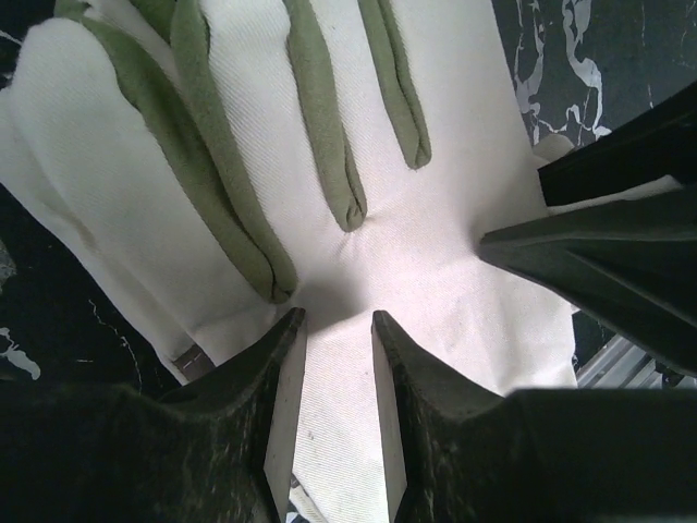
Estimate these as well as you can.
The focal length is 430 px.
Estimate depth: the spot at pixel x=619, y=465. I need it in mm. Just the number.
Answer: 30
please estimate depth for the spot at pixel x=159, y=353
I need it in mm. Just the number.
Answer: 126
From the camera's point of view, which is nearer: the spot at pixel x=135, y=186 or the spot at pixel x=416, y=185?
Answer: spot at pixel x=135, y=186
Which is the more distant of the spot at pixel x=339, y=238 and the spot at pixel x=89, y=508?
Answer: spot at pixel x=339, y=238
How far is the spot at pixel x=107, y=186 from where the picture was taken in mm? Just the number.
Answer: 103
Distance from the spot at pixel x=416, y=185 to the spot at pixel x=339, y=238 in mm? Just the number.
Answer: 34
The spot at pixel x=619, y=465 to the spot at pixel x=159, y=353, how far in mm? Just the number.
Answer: 121
